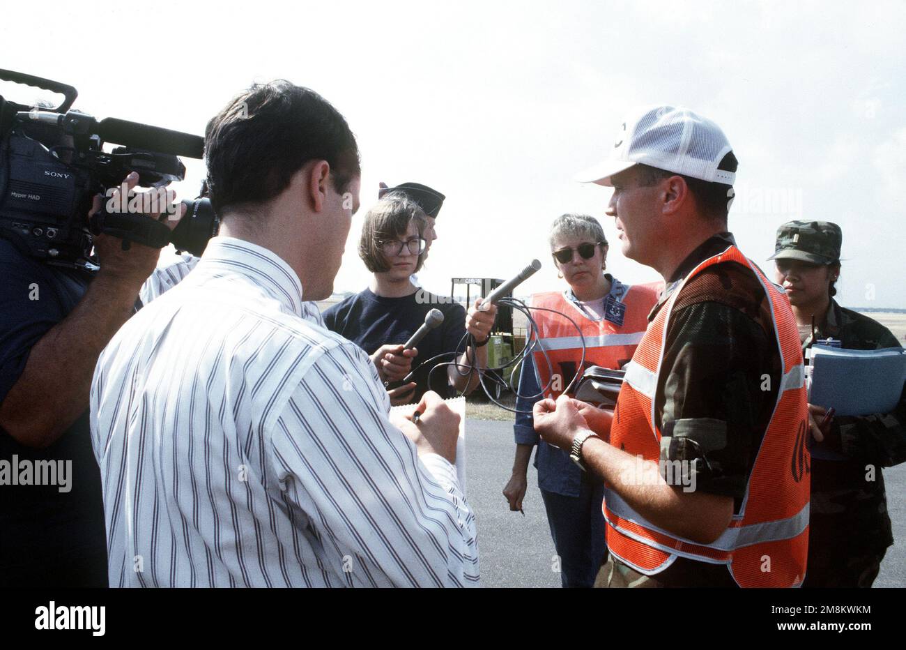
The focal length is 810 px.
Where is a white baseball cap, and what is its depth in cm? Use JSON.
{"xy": [666, 146], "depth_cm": 150.0}
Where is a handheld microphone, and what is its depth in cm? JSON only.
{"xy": [417, 337], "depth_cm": 182.1}
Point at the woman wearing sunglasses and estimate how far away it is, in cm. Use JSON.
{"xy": [555, 374], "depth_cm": 231.4}
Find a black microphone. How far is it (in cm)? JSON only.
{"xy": [150, 138], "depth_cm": 150.0}
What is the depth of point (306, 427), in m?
0.993
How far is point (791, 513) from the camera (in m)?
1.363
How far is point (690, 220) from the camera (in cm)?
149.2
